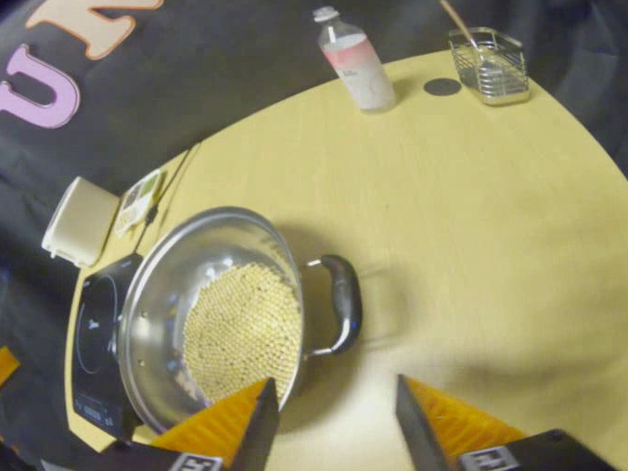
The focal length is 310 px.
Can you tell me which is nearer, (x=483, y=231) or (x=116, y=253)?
(x=483, y=231)

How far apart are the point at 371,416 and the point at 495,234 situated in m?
0.21

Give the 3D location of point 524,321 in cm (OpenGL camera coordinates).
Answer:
(16.6, -7.3, -18.2)

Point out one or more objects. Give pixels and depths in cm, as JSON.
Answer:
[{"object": "pot", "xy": [182, 280], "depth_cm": 35.9}]

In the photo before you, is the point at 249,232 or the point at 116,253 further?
the point at 116,253

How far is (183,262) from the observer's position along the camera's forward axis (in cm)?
35.2

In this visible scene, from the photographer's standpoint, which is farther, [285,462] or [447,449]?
[285,462]

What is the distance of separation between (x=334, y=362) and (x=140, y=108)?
613 mm

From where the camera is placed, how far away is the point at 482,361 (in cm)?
18.4

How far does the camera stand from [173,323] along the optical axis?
0.35 meters

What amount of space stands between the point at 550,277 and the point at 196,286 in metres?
0.40

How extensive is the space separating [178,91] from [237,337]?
506 mm

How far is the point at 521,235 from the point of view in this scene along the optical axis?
0.22 meters

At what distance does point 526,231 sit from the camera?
0.22 meters

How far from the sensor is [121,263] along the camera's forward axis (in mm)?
426

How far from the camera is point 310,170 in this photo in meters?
0.39

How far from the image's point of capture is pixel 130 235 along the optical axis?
574mm

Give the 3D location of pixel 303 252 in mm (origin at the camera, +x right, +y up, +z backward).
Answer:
(-11, -21, -321)
